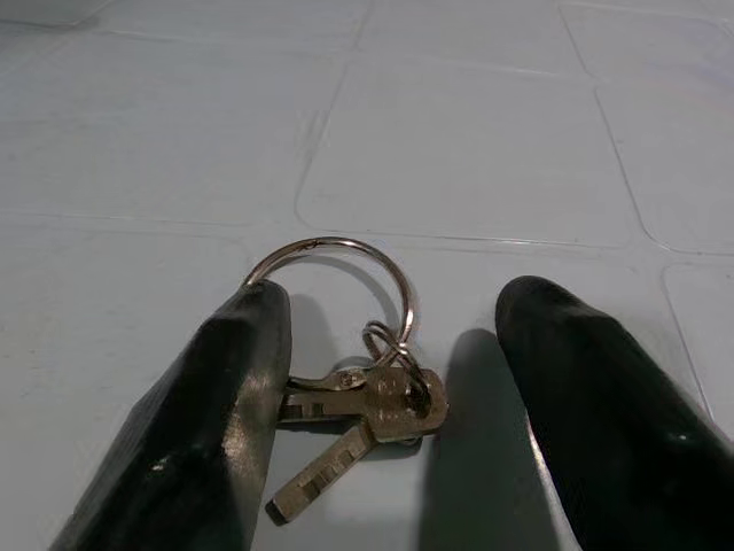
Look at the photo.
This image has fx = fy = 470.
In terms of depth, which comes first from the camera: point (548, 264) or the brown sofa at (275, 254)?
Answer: I don't see any brown sofa in this image.
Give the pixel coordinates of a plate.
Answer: I'd need a view that shows the plate, and this one doesn't.
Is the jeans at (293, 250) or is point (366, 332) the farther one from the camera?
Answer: I can't tell, because I don't see any jeans.
